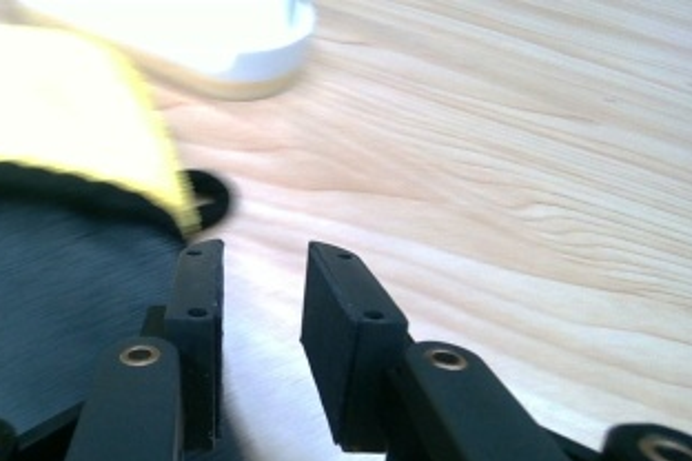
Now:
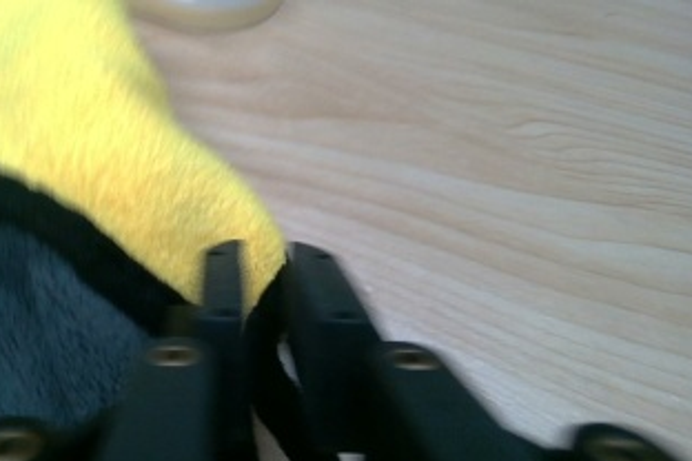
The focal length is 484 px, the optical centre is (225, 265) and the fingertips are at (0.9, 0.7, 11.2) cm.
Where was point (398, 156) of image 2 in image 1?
[408, 233]
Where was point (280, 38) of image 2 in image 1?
[300, 109]
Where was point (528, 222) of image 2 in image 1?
[532, 305]
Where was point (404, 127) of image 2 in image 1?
[415, 204]
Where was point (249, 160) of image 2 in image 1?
[266, 231]
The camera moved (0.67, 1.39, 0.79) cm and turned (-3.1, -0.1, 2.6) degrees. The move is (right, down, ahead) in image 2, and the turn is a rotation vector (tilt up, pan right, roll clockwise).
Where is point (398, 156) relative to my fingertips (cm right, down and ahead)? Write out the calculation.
Same point in image 1: (408, 233)
Lens distortion: small
With the camera's turn undone = (408, 233) rotated by (3.1, 0.1, -2.6) degrees = (408, 198)
Shift in y = 198 - 156 = 42 px
Pixels from centre = 198 - 265 = -67 px
Depth = (focal length * move down - pixels from centre * move ahead) / shift = (484 * 1.39 - (-67) * 0.79) / 42 = (672.76 - (-52.93)) / 42 = 725.69 / 42 = 17.3 cm
Right of the camera = (x - centre x) * depth / focal length = (398 - 225) * 17.3 / 484 = 6.2 cm
Down from the camera = (y - centre y) * depth / focal length = (156 - 265) * 17.3 / 484 = -3.9 cm
From the fingertips = (right, down, depth) - fingertips = (6.2, -3.9, 17.3) - (0.9, 0.7, 11.2) = (5.3, -4.6, 6.1) cm
If I closed now, would that point be between the fingertips? no
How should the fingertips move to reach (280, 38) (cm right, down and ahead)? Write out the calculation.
Same point in image 1: (300, 109)
Lens distortion: small
With the camera's turn undone = (300, 109) rotated by (3.1, 0.1, -2.6) degrees = (294, 76)
Shift in y = 76 - 38 = 38 px
Pixels from centre = 76 - 265 = -189 px
Depth = (focal length * move down - pixels from centre * move ahead) / shift = (484 * 1.39 - (-189) * 0.79) / 38 = (672.76 - (-149.31)) / 38 = 822.07 / 38 = 21.6 cm
Right of the camera = (x - centre x) * depth / focal length = (280 - 225) * 21.6 / 484 = 2.5 cm
Down from the camera = (y - centre y) * depth / focal length = (38 - 265) * 21.6 / 484 = -10.1 cm
From the fingertips = (right, down, depth) - fingertips = (2.5, -10.1, 21.6) - (0.9, 0.7, 11.2) = (1.6, -10.8, 10.4) cm
If I closed now, would that point be between the fingertips? no
